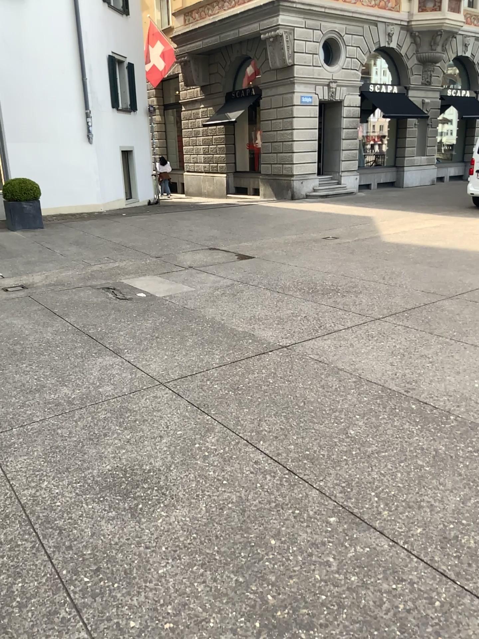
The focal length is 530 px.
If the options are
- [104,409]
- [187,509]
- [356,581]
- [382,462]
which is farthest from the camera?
[104,409]

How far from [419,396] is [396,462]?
0.78m

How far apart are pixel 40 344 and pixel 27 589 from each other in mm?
2713

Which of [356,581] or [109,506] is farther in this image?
[109,506]

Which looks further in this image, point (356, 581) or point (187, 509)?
point (187, 509)

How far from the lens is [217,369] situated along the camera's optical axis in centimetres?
378

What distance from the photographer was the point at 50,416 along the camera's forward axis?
10.4 ft

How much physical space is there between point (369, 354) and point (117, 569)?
251 cm

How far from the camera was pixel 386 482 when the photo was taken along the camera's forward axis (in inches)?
96.0

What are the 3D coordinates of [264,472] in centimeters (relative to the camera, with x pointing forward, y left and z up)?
(256, -13, -77)

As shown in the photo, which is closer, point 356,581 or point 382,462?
point 356,581

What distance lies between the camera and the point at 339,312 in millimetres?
4918

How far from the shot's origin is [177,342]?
4316 mm

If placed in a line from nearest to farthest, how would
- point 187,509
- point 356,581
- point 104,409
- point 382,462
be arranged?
point 356,581 < point 187,509 < point 382,462 < point 104,409

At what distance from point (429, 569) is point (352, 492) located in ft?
1.65

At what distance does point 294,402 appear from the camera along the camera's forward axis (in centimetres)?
326

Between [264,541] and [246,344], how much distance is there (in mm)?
2228

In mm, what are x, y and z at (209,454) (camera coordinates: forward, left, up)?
(2717, 148, -726)

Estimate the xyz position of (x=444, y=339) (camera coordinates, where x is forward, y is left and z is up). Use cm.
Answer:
(419, -162, -21)

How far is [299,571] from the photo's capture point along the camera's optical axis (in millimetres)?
1938

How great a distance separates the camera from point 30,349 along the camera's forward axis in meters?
4.27

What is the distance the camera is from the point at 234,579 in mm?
1911

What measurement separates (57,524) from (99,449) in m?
0.58
